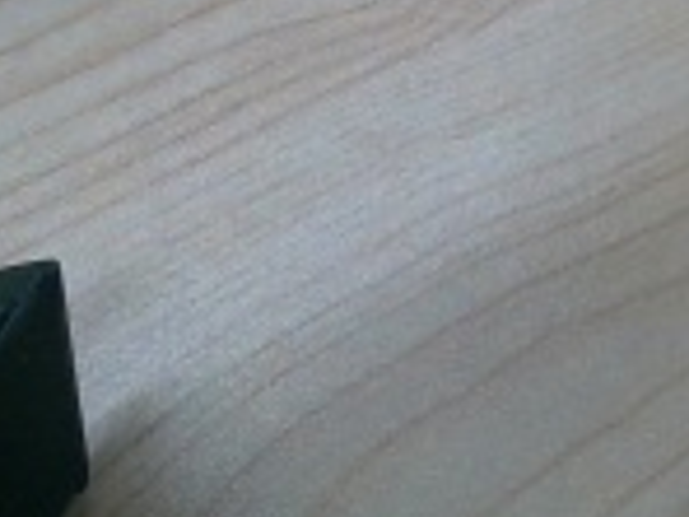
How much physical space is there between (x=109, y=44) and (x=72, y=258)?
0.096 ft

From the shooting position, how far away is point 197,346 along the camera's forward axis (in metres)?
0.106

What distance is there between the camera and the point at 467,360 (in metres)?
0.104

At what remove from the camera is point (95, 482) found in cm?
10.0

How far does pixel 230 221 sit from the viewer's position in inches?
4.47

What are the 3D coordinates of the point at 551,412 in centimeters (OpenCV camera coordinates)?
(2.1, 1.6, 10.1)

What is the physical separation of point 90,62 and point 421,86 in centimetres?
3.9

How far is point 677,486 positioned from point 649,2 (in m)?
0.062

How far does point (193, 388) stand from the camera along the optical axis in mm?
104

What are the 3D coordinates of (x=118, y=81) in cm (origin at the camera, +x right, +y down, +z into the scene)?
(-2.6, -2.1, 12.3)

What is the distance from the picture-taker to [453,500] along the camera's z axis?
0.318 feet

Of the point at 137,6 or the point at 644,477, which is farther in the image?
the point at 137,6

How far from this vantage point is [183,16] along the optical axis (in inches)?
5.02

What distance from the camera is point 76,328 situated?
10.8 cm

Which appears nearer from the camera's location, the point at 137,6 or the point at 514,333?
the point at 514,333

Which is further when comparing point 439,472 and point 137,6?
point 137,6

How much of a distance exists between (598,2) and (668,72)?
0.51 inches

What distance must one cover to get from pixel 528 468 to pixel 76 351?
4.8 cm

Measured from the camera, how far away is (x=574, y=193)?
113mm

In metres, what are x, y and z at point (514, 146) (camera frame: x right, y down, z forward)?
(0.020, -0.013, 0.116)
